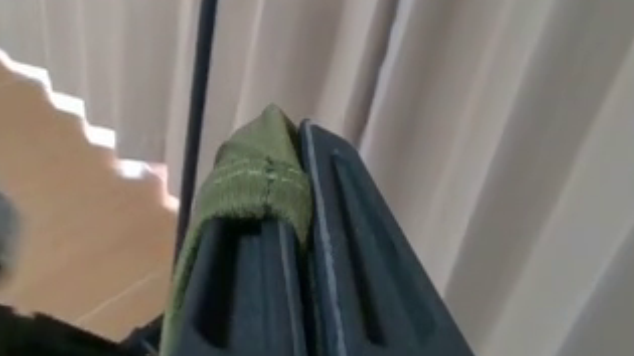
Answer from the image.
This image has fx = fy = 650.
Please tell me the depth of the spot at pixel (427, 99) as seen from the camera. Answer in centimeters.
~89.5 cm

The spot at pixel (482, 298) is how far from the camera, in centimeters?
~99.6 cm

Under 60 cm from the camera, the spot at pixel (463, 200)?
no

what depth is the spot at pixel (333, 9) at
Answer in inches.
~35.7 in

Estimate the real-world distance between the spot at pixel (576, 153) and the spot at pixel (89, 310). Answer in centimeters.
~82.0 cm

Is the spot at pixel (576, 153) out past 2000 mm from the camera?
no

